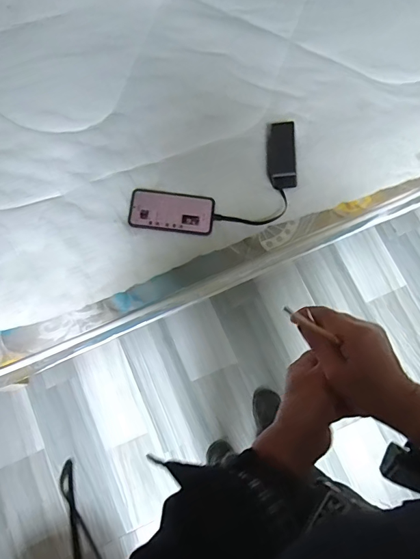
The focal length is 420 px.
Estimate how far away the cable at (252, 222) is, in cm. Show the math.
Edge pixels: (214, 221), (285, 194)
True size parallel to the image plane ≈ 15.0 cm
Size in the image = √((285 - 214)² + (221 - 194)²) = 76 px
Depth = focal length · true size / size in the image = 420 · 15.0 / 76 = 82.9 cm
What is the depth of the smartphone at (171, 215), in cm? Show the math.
Edge pixels: (129, 207), (213, 217)
True size parallel to the image plane ≈ 16.4 cm
Size in the image = √((213 - 129)² + (217 - 207)²) = 85 px
Depth = focal length · true size / size in the image = 420 · 16.4 / 85 = 81.0 cm
